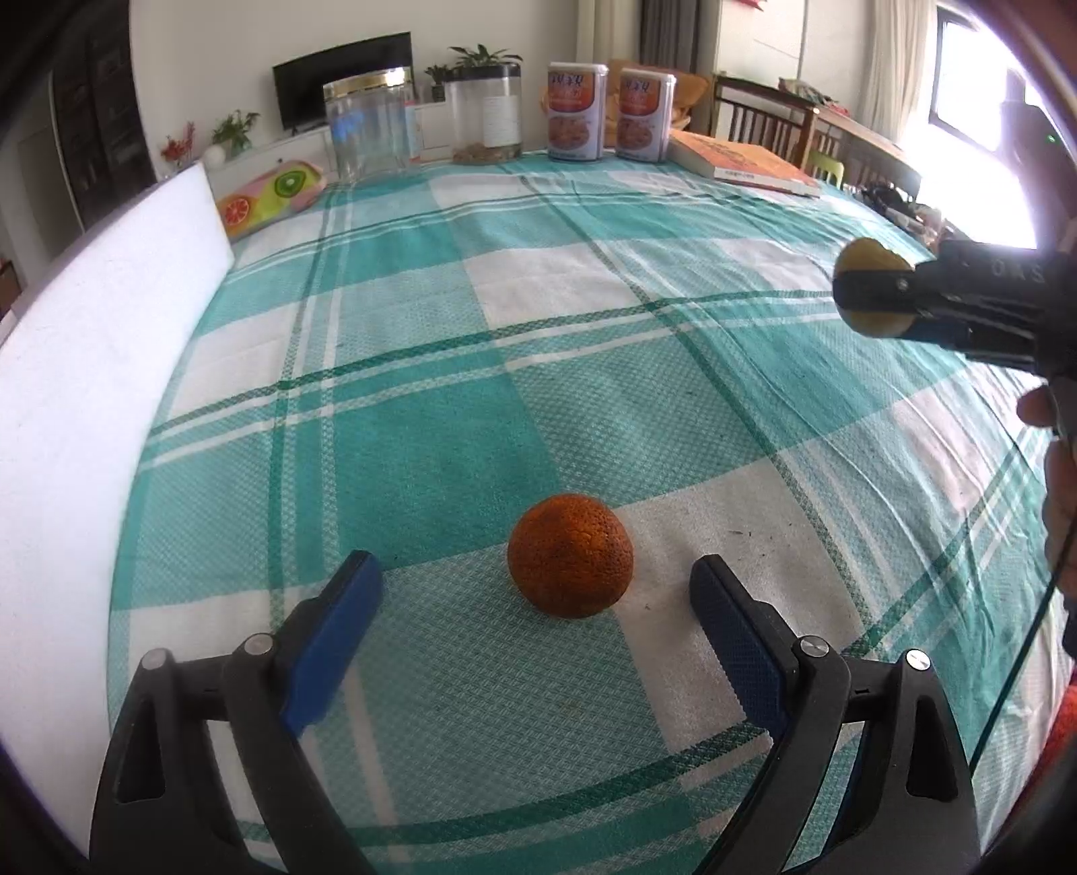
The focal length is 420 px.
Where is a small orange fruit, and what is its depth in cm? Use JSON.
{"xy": [570, 551], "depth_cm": 9.3}
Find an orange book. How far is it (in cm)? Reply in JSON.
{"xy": [715, 159], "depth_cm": 36.4}
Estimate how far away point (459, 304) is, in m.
0.196
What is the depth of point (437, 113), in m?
1.831
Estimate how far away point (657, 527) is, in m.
0.123
